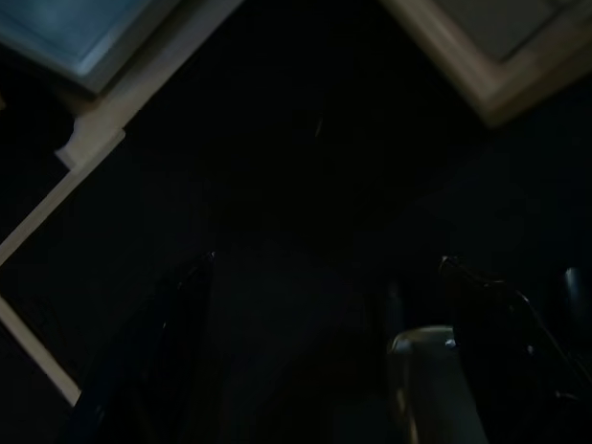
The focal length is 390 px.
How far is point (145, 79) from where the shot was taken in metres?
0.39

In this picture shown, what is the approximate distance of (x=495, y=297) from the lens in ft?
0.27

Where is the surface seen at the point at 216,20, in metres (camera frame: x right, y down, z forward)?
(-0.079, -0.199, 0.382)

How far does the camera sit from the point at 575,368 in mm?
68

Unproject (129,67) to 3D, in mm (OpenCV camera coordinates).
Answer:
(-168, -157, 392)

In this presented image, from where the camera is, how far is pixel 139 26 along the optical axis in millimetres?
378

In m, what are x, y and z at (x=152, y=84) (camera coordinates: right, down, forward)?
(-0.143, -0.137, 0.388)

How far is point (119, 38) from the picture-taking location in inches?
14.53

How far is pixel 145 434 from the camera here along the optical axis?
6.6cm

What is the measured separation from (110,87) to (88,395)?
15.75 inches

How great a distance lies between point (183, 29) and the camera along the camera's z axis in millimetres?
388

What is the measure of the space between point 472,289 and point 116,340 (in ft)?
0.25

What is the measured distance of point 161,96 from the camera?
0.39 meters

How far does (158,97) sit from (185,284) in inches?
13.73

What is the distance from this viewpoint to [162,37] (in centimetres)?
39.1
